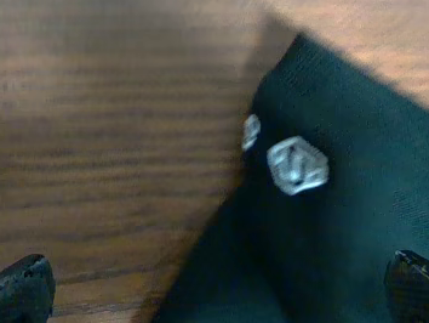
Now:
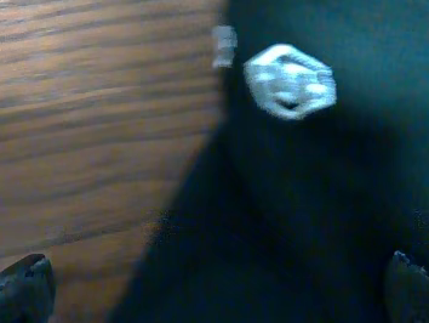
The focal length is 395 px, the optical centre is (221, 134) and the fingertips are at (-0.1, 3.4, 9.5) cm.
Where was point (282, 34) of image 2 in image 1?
[296, 130]
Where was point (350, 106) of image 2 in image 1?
[338, 187]
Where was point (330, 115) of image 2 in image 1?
[322, 193]
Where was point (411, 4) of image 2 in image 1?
[383, 117]
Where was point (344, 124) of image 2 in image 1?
[332, 200]
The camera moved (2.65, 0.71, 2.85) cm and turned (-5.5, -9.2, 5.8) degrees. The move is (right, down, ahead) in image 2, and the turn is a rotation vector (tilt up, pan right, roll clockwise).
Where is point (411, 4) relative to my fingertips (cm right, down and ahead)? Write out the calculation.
In image 1: (383, 117)
Lens distortion: small
Without the rotation = (383, 117) rotated by (5.5, 9.2, -5.8) degrees = (460, 54)
Disparity in y = 54 − 4 = 50 px
Pixels from centre = 54 − 134 = -80 px
Depth = (focal length × move down − pixels from centre × move ahead) ÷ disparity = (395 × 0.71 − (-80) × 2.85) ÷ 50 = (280.45 − (-228)) ÷ 50 = 508.45 ÷ 50 = 10.2 cm
Right of the camera = (x − centre x) × depth ÷ focal length = (411 − 221) × 10.2 ÷ 395 = 4.9 cm
Down from the camera = (y − centre y) × depth ÷ focal length = (4 − 134) × 10.2 ÷ 395 = -3.4 cm
From the fingertips = (right, down, depth) − fingertips = (4.9, -3.4, 10.2) − (-0.1, 3.4, 9.5) = (5.0, -6.8, 0.7) cm
Between the fingers? no
